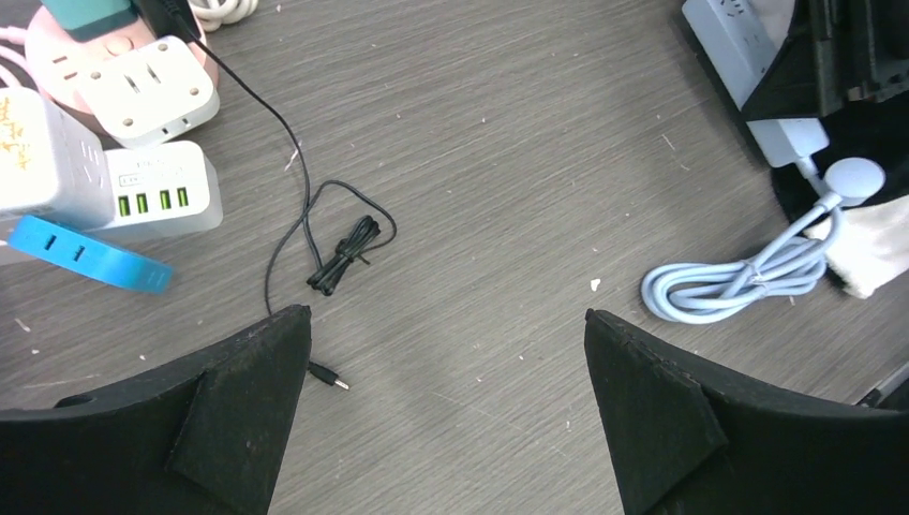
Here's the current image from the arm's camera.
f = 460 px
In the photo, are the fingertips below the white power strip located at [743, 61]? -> yes
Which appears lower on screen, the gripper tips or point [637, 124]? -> the gripper tips
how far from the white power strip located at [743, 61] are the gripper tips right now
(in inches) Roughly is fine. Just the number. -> 15
